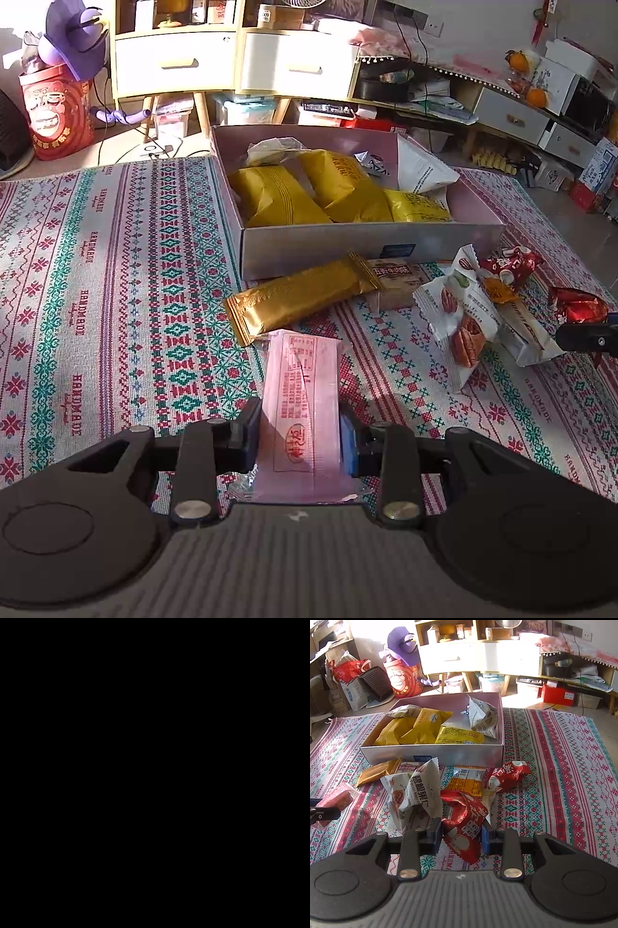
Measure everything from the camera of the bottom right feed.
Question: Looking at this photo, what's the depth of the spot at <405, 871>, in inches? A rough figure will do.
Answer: 2 inches

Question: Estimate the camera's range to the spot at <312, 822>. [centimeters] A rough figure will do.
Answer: 15 centimeters

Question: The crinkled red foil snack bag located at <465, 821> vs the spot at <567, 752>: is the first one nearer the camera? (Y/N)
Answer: Y

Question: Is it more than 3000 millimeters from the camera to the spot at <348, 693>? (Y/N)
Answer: N

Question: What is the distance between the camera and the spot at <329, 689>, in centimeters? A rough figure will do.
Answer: 122 centimeters

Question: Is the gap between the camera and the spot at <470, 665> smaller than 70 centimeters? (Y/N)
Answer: N

